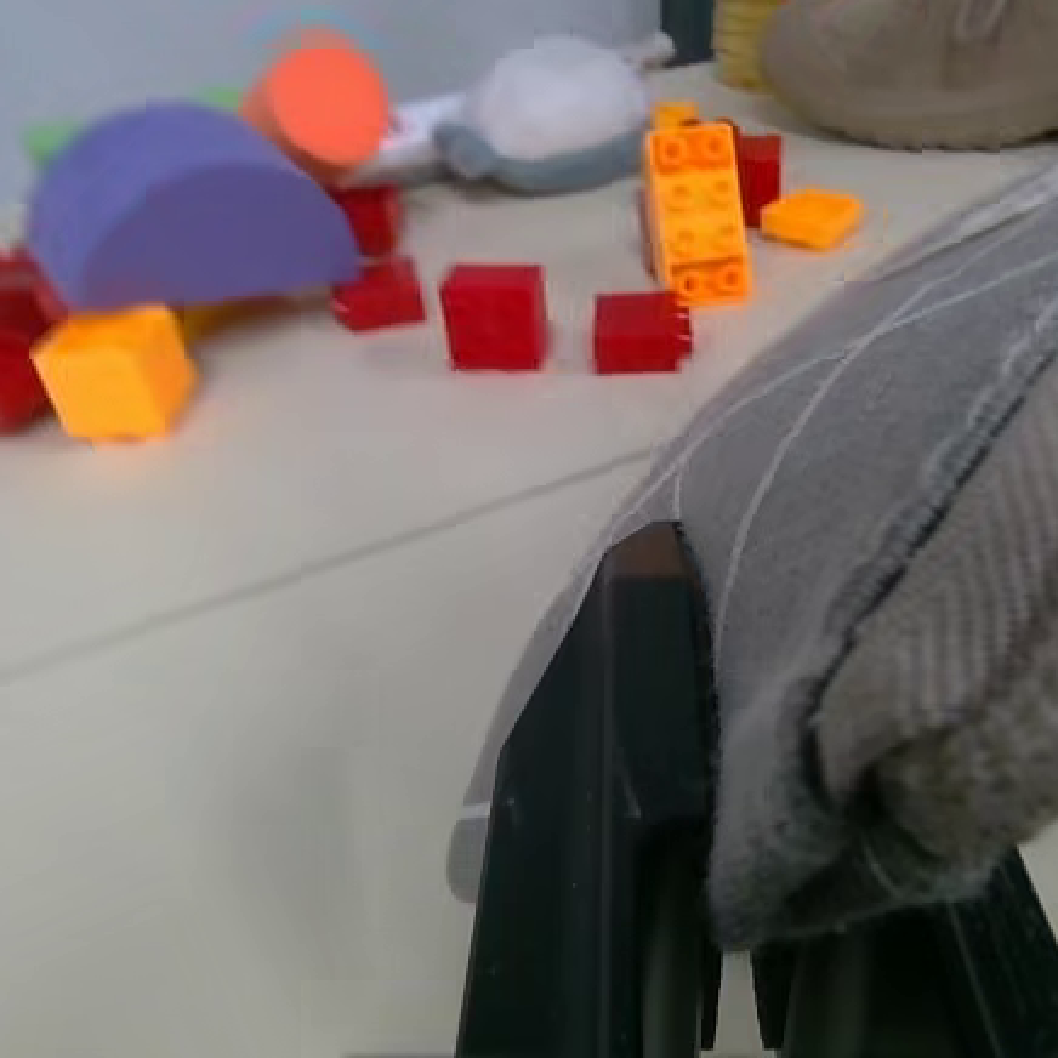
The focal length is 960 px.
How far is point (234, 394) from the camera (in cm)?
32.0
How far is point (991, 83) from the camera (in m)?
0.440
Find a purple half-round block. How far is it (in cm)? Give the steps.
Location: (171, 207)
Opposite edges: (30, 217), (324, 190)
Apparent span = √((324 - 30)² + (217 - 190)²) = 295 px
Physical span ≈ 9.2 cm
Distance = focal length × physical span / apparent span = 960 × 9.2 / 295 = 29.9 cm
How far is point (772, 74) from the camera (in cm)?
49.7
